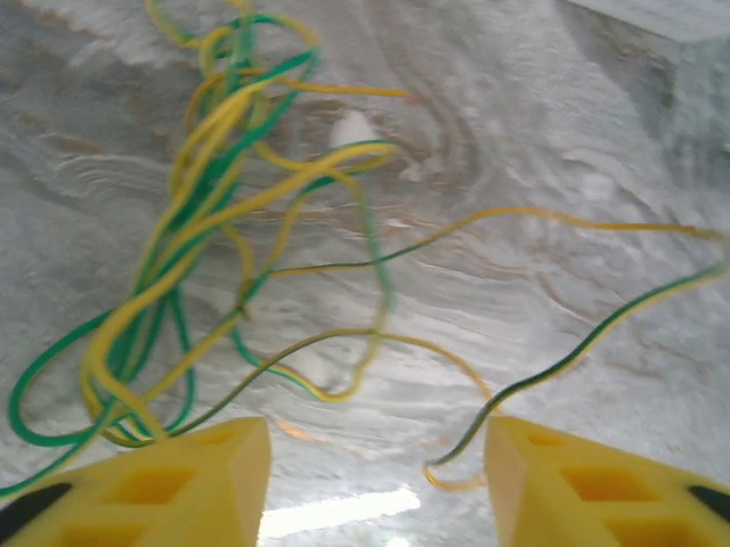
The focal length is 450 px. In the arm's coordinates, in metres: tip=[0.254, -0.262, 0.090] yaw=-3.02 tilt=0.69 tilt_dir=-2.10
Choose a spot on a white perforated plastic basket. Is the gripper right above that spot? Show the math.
White perforated plastic basket: at (675, 19)
Spot straight below the gripper: (286, 389)
Offset right in the picture ≈ 0.190 m
Offset up in the picture ≈ 0.174 m
Picture right, in the arm's axes = (cos(yaw), sin(yaw)) = (cos(-3.02), sin(-3.02)) = (-0.993, -0.121)
Picture up, in the arm's axes = (-sin(yaw), cos(yaw)) = (0.121, -0.993)
Move = offset right × picture right + offset up × picture up = 0.190 × (-0.993, -0.121) + 0.174 × (0.121, -0.993) = (-0.168, -0.196) m
Goal = tip + move = (0.254, -0.262) + (-0.168, -0.196) = (0.086, -0.458) m
Length of the move = √((-0.168)² + (-0.196)²) = 0.258 m
Lined up (within 0.02 m)? 0.258 ≥ 0.02, so no
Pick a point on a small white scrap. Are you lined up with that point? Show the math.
Small white scrap: at (350, 130)
Spot straight below the gripper: (286, 389)
Offset right in the picture ≈ 0.023 m
Offset up in the picture ≈ 0.097 m
Picture right, in the arm's axes = (cos(yaw), sin(yaw)) = (cos(-3.02), sin(-3.02)) = (-0.993, -0.121)
Picture up, in the arm's axes = (-sin(yaw), cos(yaw)) = (0.121, -0.993)
Move = offset right × picture right + offset up × picture up = 0.023 × (-0.993, -0.121) + 0.097 × (0.121, -0.993) = (-0.011, -0.099) m
Goal = tip + move = (0.254, -0.262) + (-0.011, -0.099) = (0.243, -0.361) m
Length of the move = √((-0.011)² + (-0.099)²) = 0.100 m
Lined up (within 0.02 m)? 0.100 ≥ 0.02, so no
